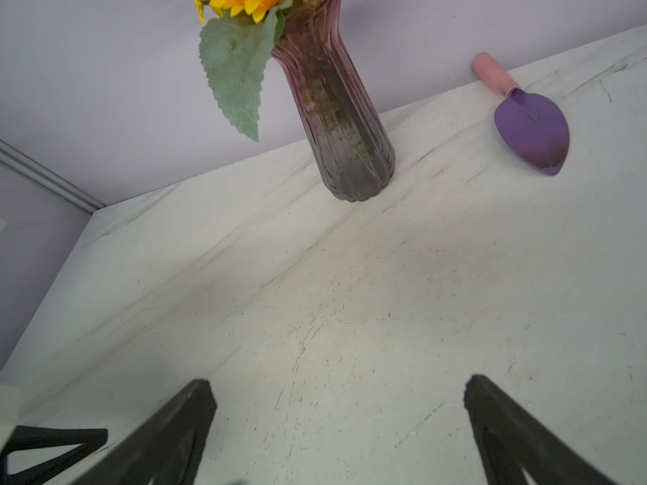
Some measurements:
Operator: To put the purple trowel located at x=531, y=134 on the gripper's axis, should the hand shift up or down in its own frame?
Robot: Up
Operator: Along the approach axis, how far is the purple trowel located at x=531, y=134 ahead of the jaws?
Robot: 25.3 cm
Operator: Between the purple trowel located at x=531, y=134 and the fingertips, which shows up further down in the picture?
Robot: The fingertips
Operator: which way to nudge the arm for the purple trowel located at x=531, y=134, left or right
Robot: Right
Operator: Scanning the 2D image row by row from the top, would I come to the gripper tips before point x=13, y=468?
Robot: Yes
